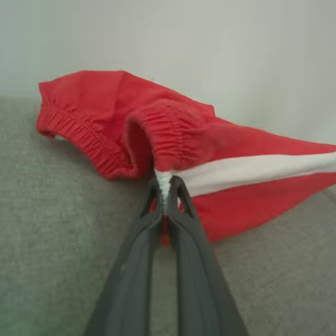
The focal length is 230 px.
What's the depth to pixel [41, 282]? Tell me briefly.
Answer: Approximately 80 mm.
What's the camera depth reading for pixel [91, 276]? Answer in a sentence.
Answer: It's 91 mm away.
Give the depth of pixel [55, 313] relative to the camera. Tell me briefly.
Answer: Looks like 75 mm.
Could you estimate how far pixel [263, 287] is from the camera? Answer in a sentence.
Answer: The camera is 132 mm from pixel [263, 287].
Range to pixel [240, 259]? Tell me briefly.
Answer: About 141 mm.
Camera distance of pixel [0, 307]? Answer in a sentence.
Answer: The depth is 69 mm.
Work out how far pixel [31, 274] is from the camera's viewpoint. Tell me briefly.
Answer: Around 81 mm.
